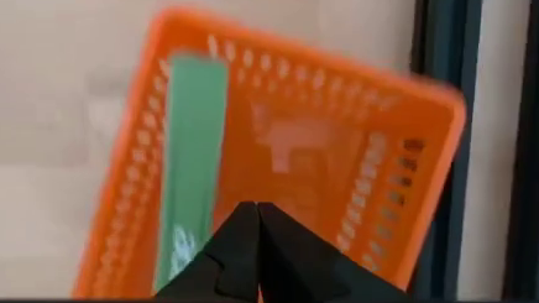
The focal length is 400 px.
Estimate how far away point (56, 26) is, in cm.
19.1
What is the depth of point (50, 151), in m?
0.20
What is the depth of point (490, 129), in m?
0.19
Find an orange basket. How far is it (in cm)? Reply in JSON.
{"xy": [344, 129], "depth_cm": 18.8}
